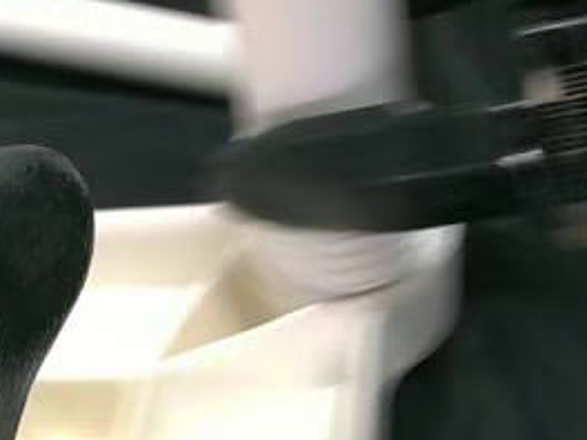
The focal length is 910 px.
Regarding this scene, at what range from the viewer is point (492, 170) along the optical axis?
16.5 cm

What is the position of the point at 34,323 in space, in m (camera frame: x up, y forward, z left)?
(-0.010, 0.089, 0.025)

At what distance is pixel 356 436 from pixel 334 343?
21 mm

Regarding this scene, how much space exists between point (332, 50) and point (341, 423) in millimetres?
79

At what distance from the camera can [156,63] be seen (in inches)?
11.70

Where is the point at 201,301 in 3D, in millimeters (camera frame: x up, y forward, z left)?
(-19, 215, 22)

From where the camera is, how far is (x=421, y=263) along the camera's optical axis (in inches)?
8.42

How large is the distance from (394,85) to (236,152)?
0.035 metres

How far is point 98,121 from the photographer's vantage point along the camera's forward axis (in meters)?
0.300

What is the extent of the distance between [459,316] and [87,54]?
153 millimetres

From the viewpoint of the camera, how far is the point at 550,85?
15.8 centimetres

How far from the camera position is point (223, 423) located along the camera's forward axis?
0.650 ft

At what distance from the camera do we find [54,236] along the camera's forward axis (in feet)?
0.305

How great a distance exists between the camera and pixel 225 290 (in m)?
0.217

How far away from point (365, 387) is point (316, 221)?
44 mm

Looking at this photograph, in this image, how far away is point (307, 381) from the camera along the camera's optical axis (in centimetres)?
20.3

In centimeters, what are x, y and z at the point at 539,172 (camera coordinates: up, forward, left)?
(0.9, 16.2, -4.4)
